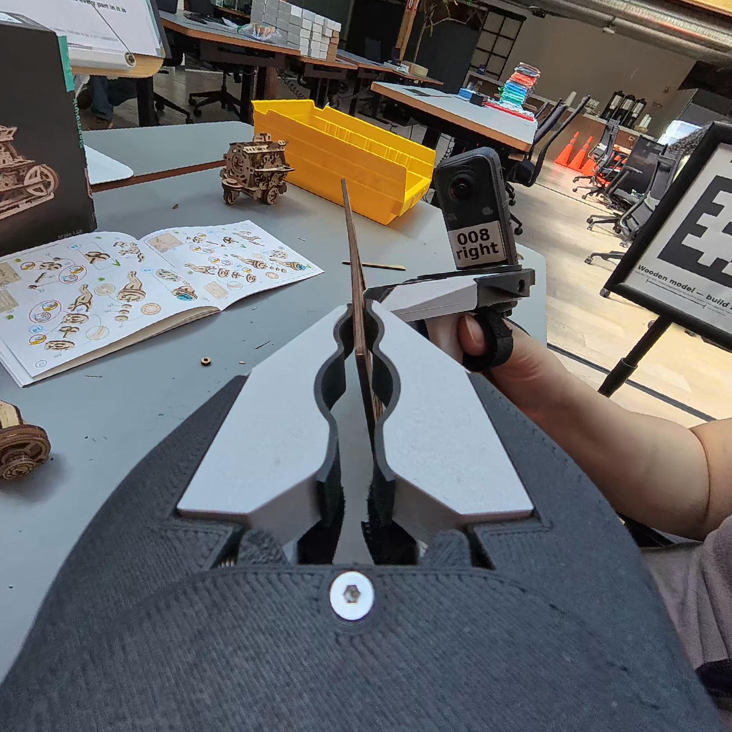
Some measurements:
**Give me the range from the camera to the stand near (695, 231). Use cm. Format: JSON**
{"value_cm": 63.7}

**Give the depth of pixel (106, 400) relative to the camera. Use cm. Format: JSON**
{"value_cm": 25.5}

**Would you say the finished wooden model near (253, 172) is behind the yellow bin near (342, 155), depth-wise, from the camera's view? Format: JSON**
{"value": false}

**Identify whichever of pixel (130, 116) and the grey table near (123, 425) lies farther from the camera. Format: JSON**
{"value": "pixel (130, 116)"}

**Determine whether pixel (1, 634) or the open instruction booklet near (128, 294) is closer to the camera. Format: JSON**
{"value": "pixel (1, 634)"}

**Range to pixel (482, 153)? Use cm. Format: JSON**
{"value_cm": 23.9}

